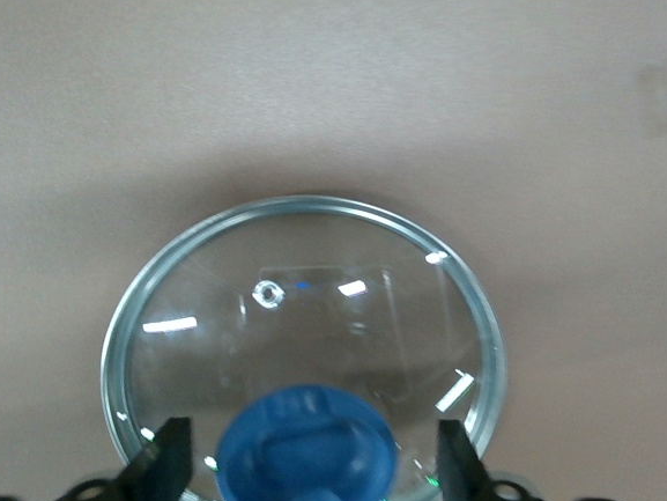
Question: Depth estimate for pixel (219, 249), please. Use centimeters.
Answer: approximately 19.3 cm

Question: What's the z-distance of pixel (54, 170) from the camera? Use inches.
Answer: approximately 7.2 in

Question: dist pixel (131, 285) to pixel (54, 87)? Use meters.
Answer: approximately 0.083 m

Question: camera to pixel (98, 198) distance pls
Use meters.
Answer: approximately 0.187 m

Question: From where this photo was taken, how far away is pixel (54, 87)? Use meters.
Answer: approximately 0.176 m

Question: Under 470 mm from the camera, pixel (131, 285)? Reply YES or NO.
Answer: YES

